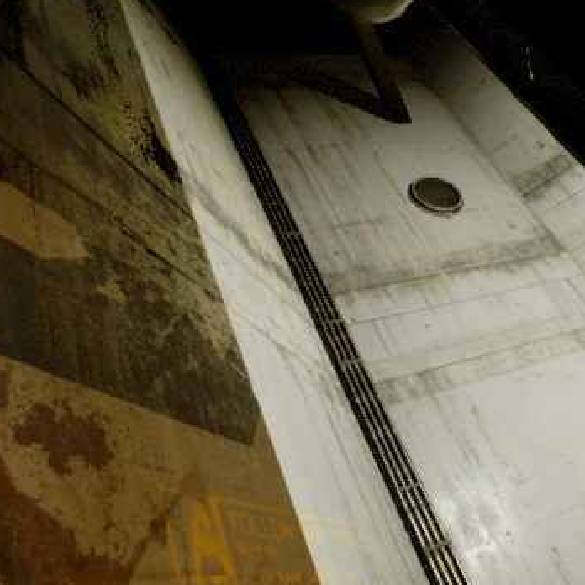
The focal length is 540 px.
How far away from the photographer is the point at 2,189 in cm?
240

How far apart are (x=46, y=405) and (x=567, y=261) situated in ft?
23.3

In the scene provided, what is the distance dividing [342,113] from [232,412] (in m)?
7.13

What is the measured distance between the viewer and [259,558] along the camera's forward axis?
2338 mm

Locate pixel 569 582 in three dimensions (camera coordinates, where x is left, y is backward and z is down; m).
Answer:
(-2.45, -4.27, 2.58)

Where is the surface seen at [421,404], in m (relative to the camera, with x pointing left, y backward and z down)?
(-1.36, -5.41, 1.17)

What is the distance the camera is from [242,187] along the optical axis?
682 cm

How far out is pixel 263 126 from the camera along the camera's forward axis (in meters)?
8.48

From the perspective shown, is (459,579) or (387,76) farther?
(387,76)

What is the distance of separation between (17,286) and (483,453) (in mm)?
4434

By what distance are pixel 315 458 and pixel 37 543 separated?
2.31 meters

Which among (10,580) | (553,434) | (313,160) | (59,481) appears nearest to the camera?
(10,580)

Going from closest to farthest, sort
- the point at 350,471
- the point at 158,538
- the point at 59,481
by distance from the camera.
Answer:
the point at 59,481
the point at 158,538
the point at 350,471

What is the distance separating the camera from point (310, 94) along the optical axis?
9282 millimetres

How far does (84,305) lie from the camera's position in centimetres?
239

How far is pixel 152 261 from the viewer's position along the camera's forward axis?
10.6 feet

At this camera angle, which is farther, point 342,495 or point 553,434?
point 553,434

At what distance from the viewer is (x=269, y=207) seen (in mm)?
7094

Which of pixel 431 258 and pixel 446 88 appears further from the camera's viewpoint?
pixel 446 88

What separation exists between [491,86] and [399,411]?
6.78 meters

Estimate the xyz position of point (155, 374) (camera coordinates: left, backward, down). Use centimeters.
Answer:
(59, -253, 37)

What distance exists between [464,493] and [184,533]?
3.56 metres

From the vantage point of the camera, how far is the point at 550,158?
8124 millimetres
